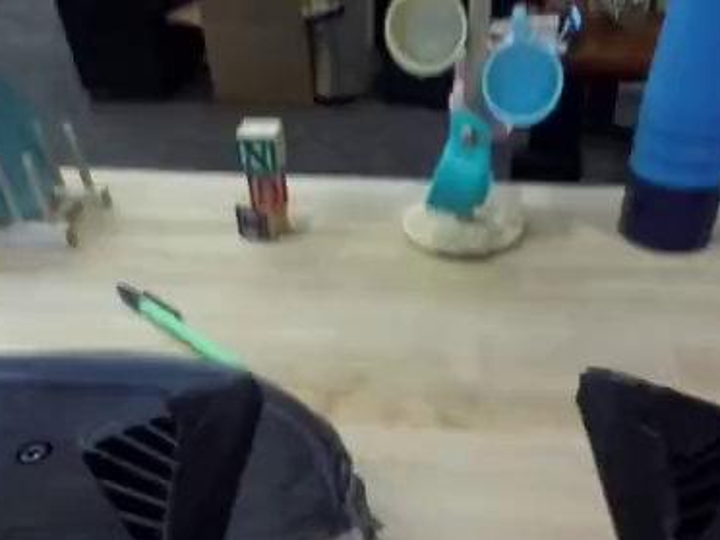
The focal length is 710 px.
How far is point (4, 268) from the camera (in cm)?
54.9
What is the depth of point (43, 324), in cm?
49.1
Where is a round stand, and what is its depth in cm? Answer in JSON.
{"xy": [477, 239], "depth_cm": 55.4}
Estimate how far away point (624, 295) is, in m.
0.511
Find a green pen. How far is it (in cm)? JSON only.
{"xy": [142, 300], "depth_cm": 49.8}
